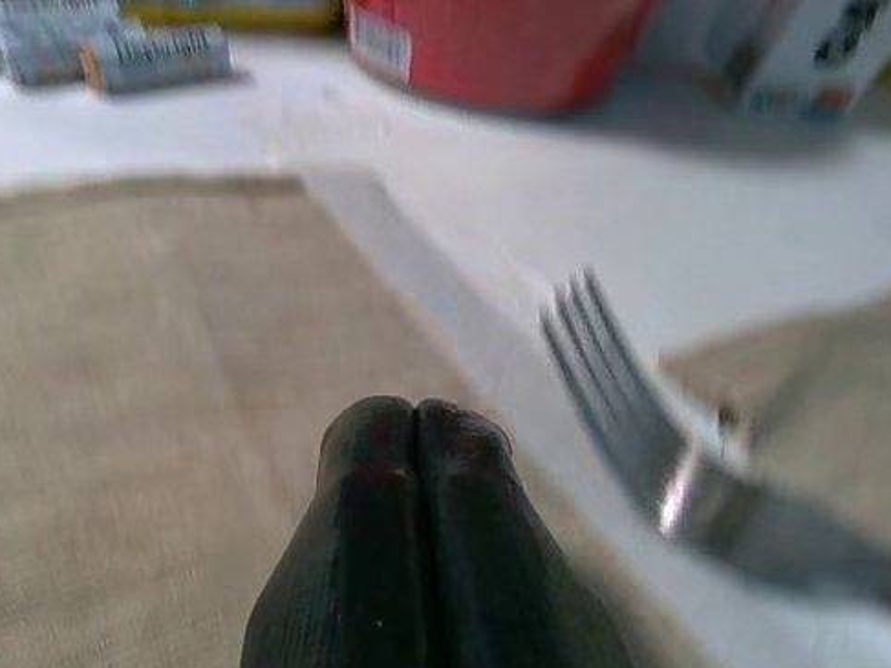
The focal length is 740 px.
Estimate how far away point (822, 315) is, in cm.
18.2
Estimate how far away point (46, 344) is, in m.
0.141
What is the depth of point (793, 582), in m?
0.124
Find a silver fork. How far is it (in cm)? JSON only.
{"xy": [703, 504], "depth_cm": 13.2}
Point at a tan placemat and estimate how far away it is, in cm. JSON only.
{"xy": [44, 407], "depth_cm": 12.9}
